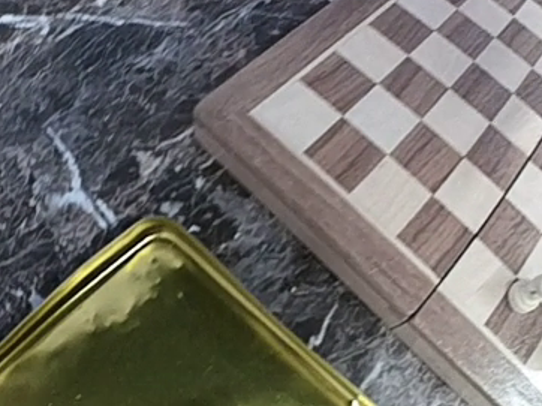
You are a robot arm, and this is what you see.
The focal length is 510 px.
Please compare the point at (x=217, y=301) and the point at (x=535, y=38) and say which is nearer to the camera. The point at (x=217, y=301).
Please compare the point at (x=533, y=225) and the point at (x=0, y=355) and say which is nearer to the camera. The point at (x=0, y=355).
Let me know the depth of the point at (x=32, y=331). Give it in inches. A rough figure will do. 9 inches.
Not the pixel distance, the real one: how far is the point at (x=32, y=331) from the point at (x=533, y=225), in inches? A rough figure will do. 10 inches.
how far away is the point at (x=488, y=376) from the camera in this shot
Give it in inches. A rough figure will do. 8 inches.
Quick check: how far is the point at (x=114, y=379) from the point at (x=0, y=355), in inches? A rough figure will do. 2 inches.
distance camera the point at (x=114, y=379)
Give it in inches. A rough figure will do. 8 inches.
